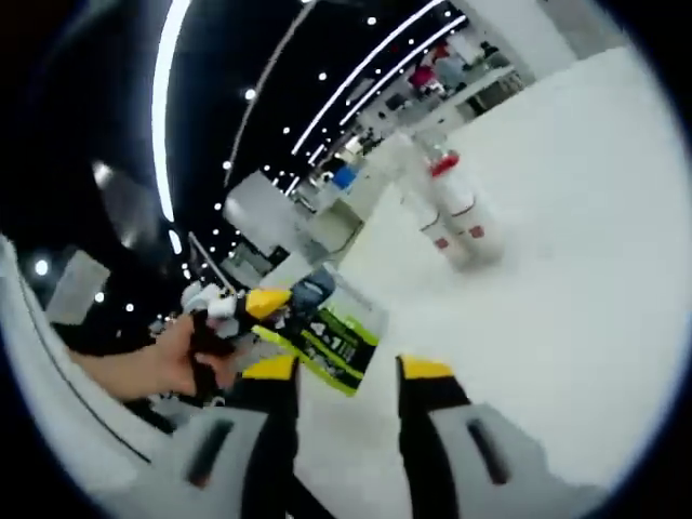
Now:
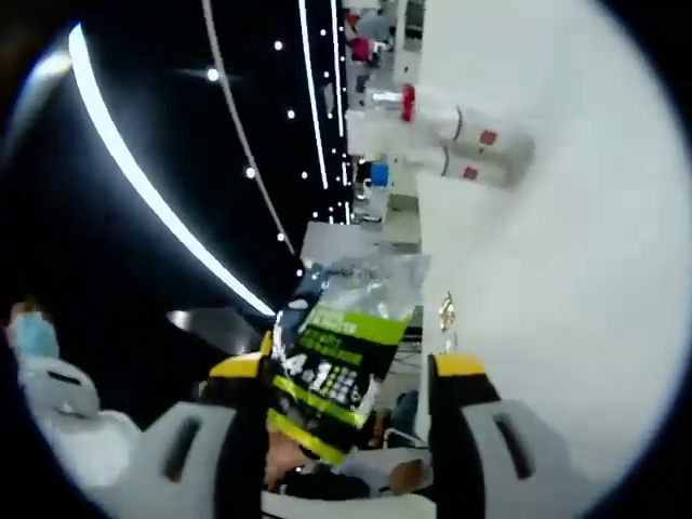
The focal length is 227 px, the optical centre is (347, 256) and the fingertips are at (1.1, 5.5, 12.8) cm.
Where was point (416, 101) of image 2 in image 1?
[453, 168]
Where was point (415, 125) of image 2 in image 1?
[434, 181]
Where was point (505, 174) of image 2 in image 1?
[466, 260]
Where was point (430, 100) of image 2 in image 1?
[463, 176]
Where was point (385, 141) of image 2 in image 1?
[401, 169]
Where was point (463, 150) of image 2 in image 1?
[450, 225]
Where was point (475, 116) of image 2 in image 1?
[480, 212]
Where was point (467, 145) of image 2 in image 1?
[457, 225]
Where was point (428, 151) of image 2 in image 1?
[426, 206]
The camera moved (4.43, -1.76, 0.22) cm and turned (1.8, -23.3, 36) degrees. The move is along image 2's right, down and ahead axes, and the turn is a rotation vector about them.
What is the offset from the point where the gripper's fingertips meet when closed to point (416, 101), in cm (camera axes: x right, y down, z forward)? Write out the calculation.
In image 1: (453, 168)
Lens distortion: too large to triangulate
Estimated depth ≈ 16.5 cm
Right of the camera ≈ 6.4 cm
Down from the camera ≈ -14.3 cm
Offset = (right, down, depth) - fingertips = (6.4, -14.3, 16.5) - (1.1, 5.5, 12.8) = (5.3, -19.8, 3.7) cm
If I closed now, would that point be between the fingertips? no
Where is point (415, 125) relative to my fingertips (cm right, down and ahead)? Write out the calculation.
In image 1: (434, 181)
Lens distortion: too large to triangulate
Estimated depth ≈ 18.0 cm
Right of the camera ≈ 6.4 cm
Down from the camera ≈ -12.3 cm
Offset = (right, down, depth) - fingertips = (6.4, -12.3, 18.0) - (1.1, 5.5, 12.8) = (5.3, -17.8, 5.2) cm
If I closed now, would that point be between the fingertips? no
